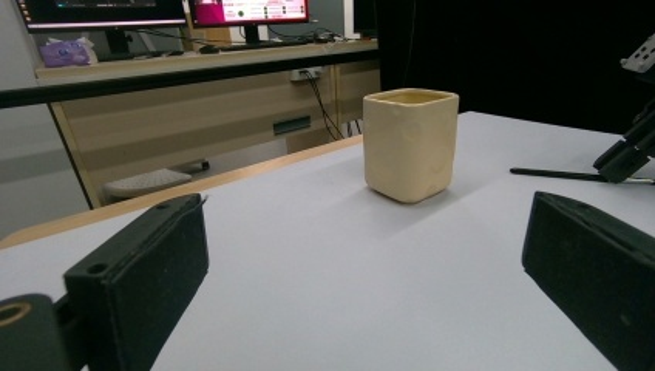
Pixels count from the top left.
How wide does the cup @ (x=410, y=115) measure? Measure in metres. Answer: The cup @ (x=410, y=115): about 0.097 metres.
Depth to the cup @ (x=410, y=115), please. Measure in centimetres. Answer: Around 32.0 centimetres.
